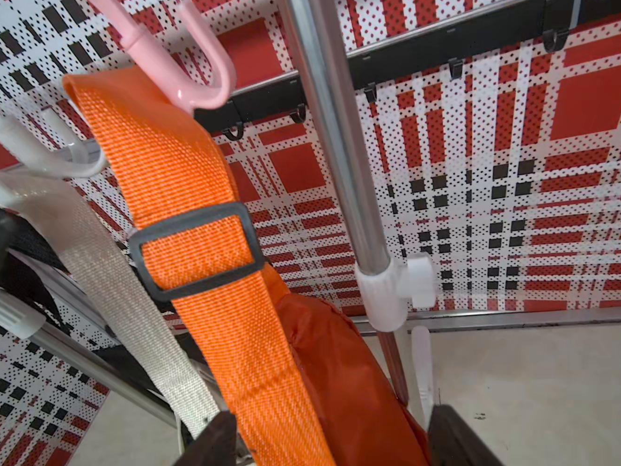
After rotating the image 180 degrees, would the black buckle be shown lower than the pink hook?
No
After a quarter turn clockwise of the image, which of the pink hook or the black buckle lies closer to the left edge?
The black buckle
